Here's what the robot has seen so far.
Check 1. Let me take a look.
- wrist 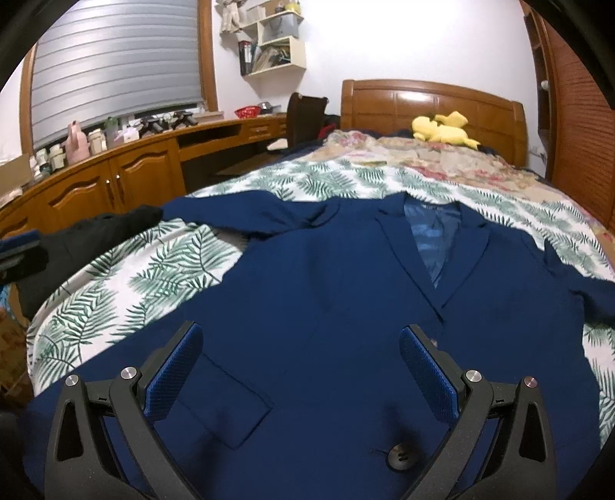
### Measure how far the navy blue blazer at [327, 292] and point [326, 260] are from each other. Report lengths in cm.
5.7

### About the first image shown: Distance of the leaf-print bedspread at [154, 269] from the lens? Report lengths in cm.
31.7

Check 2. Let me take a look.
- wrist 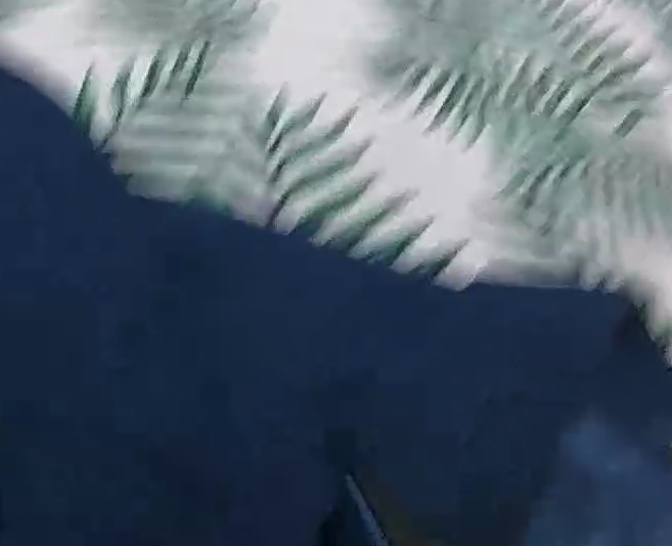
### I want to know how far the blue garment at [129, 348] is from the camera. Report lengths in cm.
13.5

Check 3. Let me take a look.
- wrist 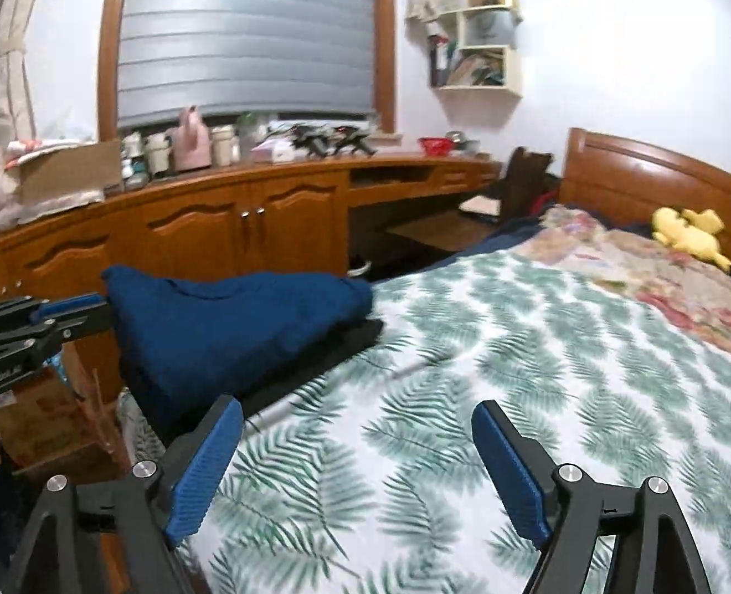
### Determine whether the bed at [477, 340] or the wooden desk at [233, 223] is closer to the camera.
bed

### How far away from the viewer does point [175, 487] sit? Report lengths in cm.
6.5

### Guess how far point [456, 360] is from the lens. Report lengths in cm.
49.6

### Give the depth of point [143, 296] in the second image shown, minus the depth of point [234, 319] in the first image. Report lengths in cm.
-6.5

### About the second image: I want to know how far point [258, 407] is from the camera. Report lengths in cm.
13.6

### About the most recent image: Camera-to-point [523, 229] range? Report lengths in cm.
124.1

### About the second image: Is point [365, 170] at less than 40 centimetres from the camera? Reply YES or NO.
YES

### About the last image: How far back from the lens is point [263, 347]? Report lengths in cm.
36.5

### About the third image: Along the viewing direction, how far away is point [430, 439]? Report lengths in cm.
37.8

